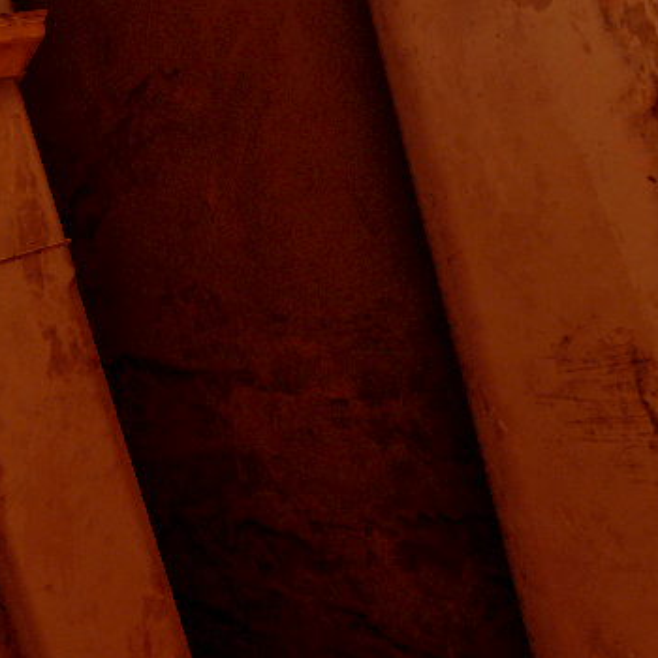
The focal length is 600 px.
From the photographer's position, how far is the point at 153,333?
389 centimetres

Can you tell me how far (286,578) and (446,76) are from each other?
126 inches

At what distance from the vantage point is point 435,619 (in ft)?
12.1

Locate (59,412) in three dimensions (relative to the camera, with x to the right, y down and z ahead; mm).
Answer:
(-1153, 350, 2476)

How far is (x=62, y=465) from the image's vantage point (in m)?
2.51

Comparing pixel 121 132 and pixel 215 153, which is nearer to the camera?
pixel 215 153

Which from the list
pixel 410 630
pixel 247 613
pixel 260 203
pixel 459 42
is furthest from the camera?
pixel 247 613

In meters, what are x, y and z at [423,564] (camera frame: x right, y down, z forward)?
(0.46, 1.21, 3.58)

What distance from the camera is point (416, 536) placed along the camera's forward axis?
139 inches

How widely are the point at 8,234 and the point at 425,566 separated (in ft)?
8.99

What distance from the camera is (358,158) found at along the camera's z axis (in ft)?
9.36

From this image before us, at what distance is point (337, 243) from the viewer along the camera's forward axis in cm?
307

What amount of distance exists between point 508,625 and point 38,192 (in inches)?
122

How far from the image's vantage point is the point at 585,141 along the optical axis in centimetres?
212

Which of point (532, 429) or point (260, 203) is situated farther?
point (260, 203)

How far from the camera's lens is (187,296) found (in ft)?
11.9

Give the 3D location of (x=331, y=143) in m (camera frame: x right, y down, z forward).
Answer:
(0.01, -0.91, 2.88)

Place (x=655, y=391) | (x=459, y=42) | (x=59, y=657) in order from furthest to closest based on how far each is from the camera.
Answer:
(x=59, y=657), (x=655, y=391), (x=459, y=42)

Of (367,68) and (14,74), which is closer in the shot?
(14,74)

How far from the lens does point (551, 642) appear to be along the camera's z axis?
2.96 meters

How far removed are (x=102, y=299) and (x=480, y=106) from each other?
283 cm

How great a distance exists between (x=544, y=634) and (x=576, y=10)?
2492 millimetres

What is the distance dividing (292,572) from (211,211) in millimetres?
2328
